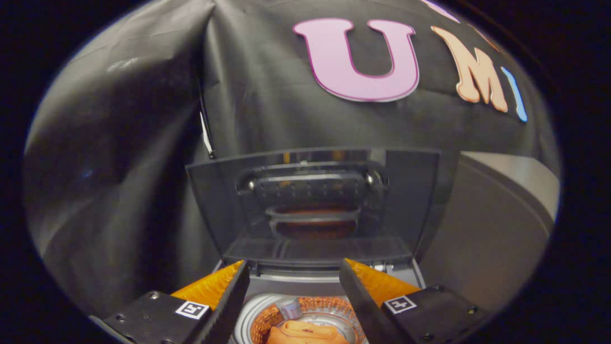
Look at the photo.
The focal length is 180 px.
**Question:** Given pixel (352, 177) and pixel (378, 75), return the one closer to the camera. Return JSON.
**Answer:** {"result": "pixel (352, 177)"}

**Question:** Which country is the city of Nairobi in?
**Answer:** Kenya.

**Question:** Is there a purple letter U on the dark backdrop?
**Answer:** Yes, there is.

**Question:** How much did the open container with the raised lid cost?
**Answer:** The photo can't tell.

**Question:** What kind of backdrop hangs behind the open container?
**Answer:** A dark, wrinkled sheet.

